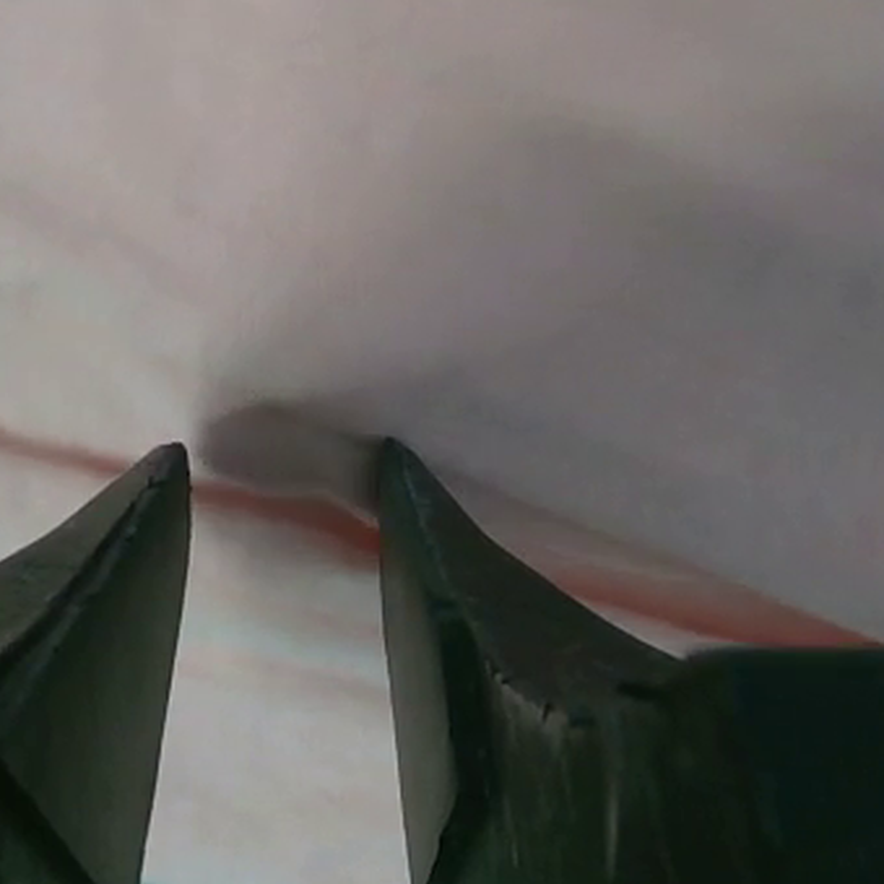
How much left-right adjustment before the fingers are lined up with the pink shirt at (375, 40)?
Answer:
12 mm right
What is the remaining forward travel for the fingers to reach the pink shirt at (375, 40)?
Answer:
27 mm
